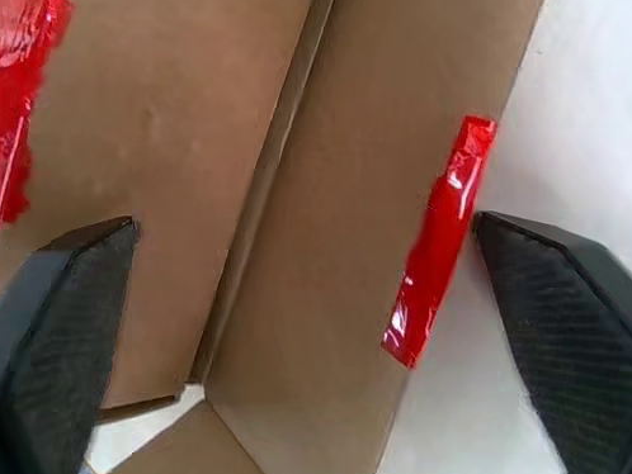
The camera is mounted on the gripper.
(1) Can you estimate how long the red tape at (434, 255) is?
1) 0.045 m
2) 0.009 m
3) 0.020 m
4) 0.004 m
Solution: 1) 0.045 m
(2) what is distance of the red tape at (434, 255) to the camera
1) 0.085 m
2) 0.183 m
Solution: 1) 0.085 m
